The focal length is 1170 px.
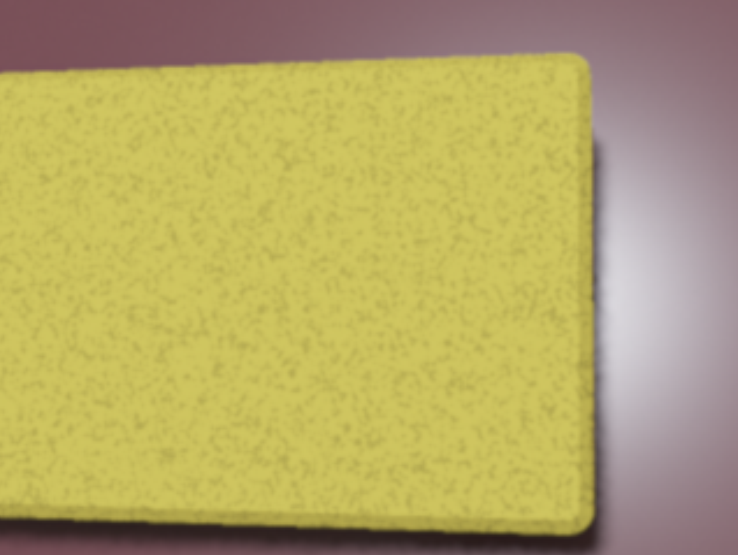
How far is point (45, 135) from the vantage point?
0.192 m

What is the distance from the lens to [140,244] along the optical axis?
185 mm

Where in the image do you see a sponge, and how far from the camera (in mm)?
[254, 296], 180 mm

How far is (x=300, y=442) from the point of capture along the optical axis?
0.575 feet

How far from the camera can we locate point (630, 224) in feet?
0.677

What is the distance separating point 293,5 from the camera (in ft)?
0.740

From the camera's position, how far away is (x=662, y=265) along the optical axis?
0.670 ft
